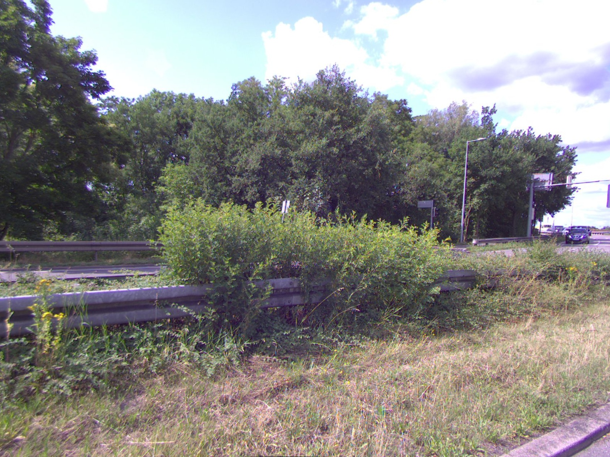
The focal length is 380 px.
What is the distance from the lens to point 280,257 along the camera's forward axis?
4.22 meters

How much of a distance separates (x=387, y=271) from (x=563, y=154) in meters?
57.0

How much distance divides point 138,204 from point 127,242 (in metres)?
25.1

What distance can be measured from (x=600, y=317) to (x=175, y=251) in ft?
20.7

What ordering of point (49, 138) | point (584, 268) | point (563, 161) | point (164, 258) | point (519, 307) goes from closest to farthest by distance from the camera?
point (164, 258) → point (519, 307) → point (584, 268) → point (49, 138) → point (563, 161)

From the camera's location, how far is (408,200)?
29485mm

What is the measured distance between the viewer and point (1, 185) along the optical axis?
13241 mm

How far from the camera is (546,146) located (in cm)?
4146

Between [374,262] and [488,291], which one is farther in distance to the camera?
[488,291]

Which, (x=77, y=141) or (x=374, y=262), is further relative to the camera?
(x=77, y=141)

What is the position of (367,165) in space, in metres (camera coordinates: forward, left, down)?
(22.12, -3.62, -3.50)

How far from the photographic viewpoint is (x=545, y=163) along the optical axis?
138ft

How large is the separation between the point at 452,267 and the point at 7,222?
15.1 metres

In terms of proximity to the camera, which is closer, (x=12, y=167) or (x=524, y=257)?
(x=524, y=257)

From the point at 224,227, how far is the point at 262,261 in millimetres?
506

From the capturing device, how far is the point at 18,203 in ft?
45.3

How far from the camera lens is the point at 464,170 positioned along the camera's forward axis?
34.4m

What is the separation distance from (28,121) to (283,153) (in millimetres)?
13637

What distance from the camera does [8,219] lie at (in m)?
13.2

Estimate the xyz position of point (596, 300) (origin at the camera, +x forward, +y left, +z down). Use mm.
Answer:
(7053, -5271, 1252)

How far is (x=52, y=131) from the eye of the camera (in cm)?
1286

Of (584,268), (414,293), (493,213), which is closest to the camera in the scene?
(414,293)

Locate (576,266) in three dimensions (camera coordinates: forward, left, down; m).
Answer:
(7.35, -5.11, 0.68)
